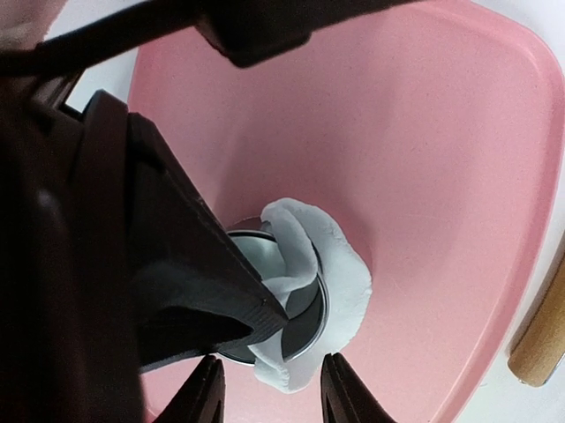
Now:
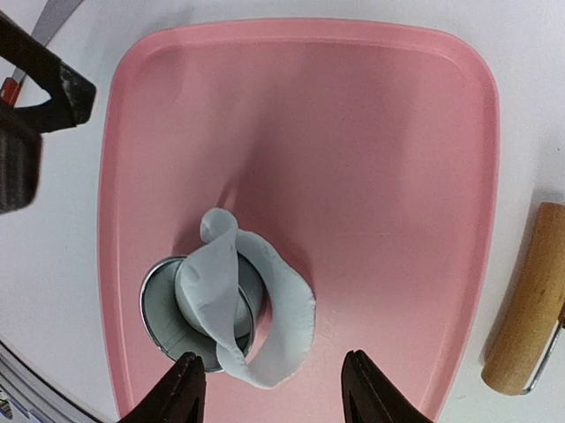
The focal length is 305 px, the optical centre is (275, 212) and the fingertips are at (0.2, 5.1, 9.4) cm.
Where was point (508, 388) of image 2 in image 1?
[532, 378]
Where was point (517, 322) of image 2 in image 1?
[552, 318]
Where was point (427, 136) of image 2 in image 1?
[500, 128]
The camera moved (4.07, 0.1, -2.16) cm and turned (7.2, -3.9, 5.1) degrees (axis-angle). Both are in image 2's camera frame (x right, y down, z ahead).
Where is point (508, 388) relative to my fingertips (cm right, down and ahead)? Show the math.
Match in image 1: (532, 378)
Lens distortion: too large to triangulate
Depth by eye ≈ 11.2 cm
Right of the camera ≈ 12.6 cm
Down from the camera ≈ 9.6 cm
From the fingertips = (right, down, depth) - fingertips = (12.6, 9.6, 11.2) - (0.2, 5.1, 9.4) = (12.4, 4.5, 1.8) cm
Between the fingers? no
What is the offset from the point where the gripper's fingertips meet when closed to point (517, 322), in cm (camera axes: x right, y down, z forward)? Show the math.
Match in image 1: (552, 318)
Lens distortion: too large to triangulate
Depth by eye ≈ 11.8 cm
Right of the camera ≈ 12.7 cm
Down from the camera ≈ 5.8 cm
From the fingertips = (right, down, depth) - fingertips = (12.7, 5.8, 11.8) - (0.2, 5.1, 9.4) = (12.5, 0.7, 2.4) cm
Between the fingers? no
